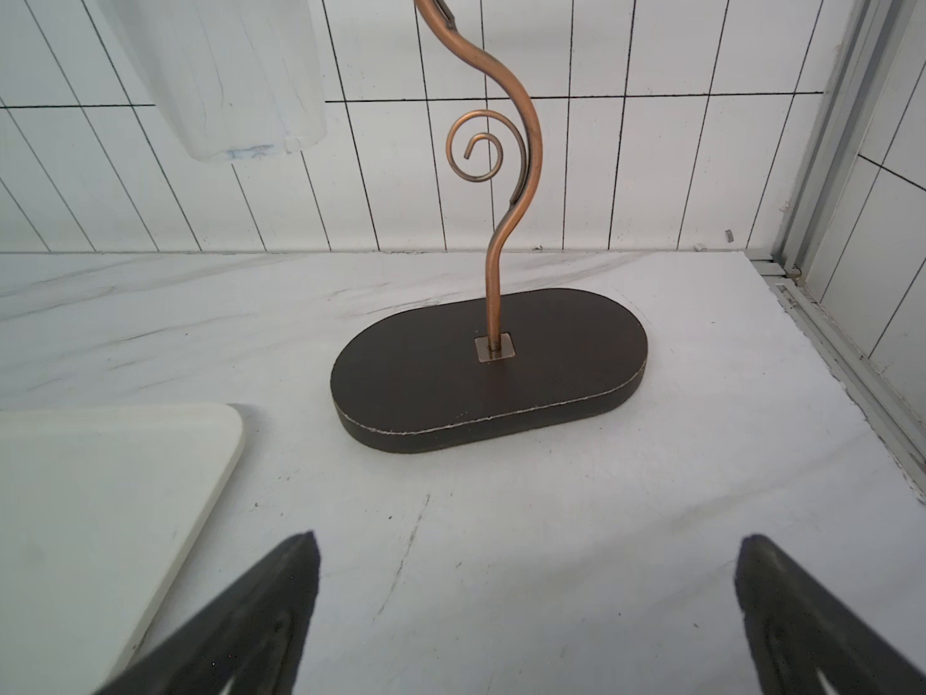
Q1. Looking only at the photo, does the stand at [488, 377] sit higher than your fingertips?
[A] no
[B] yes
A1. B

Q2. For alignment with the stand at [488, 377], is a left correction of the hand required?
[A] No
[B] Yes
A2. B

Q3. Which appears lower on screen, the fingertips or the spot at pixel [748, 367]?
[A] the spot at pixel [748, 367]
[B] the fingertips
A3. B

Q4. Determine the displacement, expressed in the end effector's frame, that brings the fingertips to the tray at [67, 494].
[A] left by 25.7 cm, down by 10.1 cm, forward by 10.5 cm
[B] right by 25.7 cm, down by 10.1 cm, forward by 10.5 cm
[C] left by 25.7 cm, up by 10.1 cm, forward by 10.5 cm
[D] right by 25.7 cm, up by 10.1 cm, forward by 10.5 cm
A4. A

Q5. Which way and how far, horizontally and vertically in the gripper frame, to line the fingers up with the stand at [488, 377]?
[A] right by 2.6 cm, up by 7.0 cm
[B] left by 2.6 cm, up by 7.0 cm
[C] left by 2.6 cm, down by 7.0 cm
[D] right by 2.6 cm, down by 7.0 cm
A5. C

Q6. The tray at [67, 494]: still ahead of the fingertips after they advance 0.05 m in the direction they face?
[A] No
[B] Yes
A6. B

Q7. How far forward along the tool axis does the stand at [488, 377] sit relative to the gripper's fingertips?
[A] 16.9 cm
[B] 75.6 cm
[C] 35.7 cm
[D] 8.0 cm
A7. A

